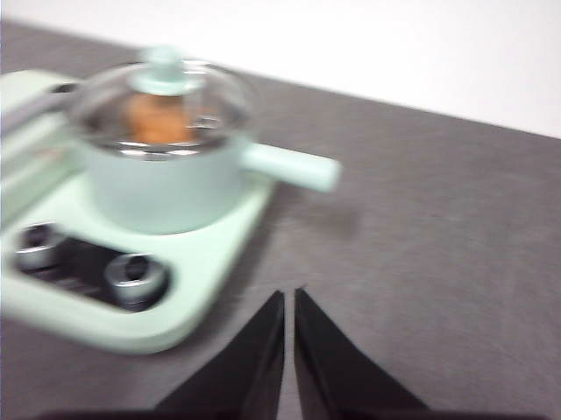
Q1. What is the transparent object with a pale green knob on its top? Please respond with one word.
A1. Lid

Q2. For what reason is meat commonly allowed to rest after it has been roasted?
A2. Resting allows the meat to retain more of its juices when it is carved.

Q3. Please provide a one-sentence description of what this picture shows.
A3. A covered pale green pot with an orange item inside rests on a pale green toy-like stove on a dark grey surface, with dark gripper fingers visible at the bottom edge.

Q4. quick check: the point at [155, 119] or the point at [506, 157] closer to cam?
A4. the point at [155, 119]

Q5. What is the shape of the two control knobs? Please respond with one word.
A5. Round

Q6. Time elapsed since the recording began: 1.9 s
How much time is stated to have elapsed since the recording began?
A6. The stated elapsed time is 1.9 seconds.

